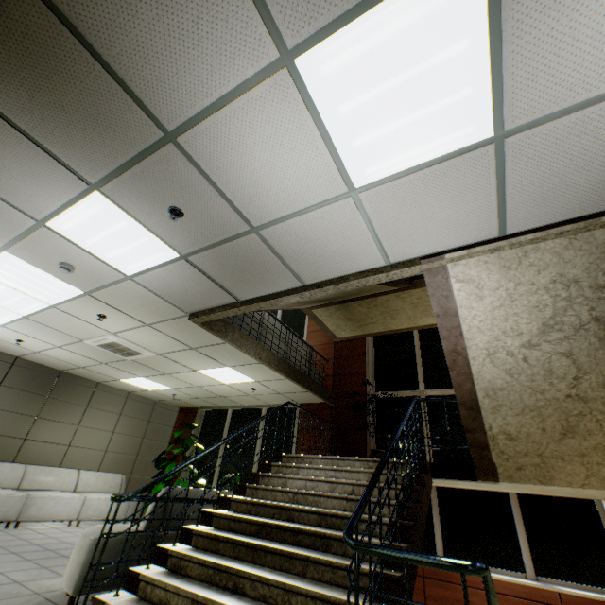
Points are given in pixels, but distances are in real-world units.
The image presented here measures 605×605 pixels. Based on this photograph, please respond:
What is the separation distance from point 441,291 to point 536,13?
2.06 metres

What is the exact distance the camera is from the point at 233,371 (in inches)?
264

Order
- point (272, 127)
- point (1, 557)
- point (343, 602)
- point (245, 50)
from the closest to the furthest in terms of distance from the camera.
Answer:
point (245, 50) < point (272, 127) < point (343, 602) < point (1, 557)

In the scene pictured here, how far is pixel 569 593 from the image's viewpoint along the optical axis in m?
4.54

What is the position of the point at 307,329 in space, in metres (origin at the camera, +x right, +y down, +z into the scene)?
(0.17, 0.87, 9.77)

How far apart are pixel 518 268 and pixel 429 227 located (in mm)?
898

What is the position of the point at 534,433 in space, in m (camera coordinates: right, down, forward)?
(2.60, 1.47, 3.39)

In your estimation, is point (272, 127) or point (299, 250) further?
point (299, 250)

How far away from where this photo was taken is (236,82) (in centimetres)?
184

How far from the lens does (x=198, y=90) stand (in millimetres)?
1898

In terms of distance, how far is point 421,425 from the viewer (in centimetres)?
691

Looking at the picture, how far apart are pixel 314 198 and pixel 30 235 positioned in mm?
3169

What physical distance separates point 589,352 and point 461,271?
1378mm

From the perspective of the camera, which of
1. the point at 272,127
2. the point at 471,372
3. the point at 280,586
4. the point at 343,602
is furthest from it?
the point at 471,372

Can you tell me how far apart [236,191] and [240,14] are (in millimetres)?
1136

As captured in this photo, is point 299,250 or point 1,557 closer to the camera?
point 299,250

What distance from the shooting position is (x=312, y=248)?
3.03 m

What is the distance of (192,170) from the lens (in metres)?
2.40

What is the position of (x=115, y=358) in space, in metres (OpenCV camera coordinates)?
(-4.15, 1.25, 6.72)

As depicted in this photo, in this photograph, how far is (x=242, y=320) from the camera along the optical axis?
19.1 ft

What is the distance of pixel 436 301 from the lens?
3.11m

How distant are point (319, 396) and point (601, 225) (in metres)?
6.16

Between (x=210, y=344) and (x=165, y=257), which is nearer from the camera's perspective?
(x=165, y=257)
